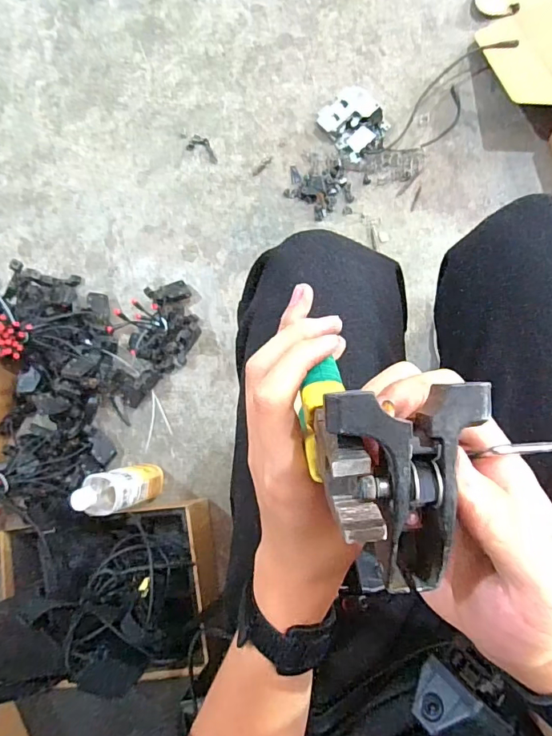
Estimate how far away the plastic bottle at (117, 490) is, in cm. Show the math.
Opposite edges: (69, 501), (164, 481)
Real span ≈ 16.3 cm
Span in pixels = sqrt((164 - 69)^2 + (501 - 481)^2) = 97 px
Focal length ≈ 460 px
Depth = focal length * real span / span in pixels = 460 * 16.3 / 97 = 77.3 cm
